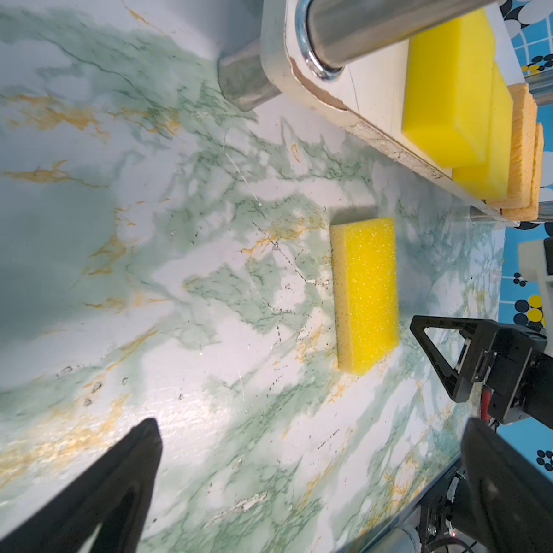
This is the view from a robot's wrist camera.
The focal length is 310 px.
The small yellow sponge at pixel column 362, row 243 is at a depth of 253mm.
Compared with the fingertips, the small yellow sponge at pixel column 362, row 243 sits off to the side by 46mm right.
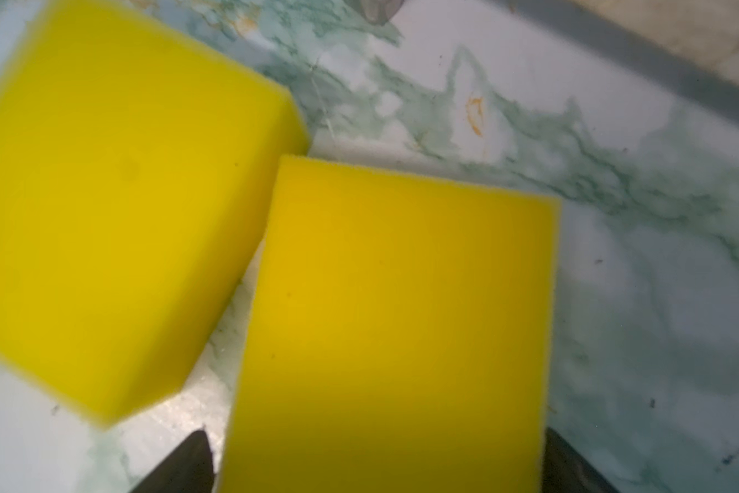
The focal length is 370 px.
The small yellow sponge at pixel column 380, row 473 is at a depth of 82mm.
Compared with the fingertips, the small yellow sponge at pixel column 380, row 473 sits off to the side by 3mm right.
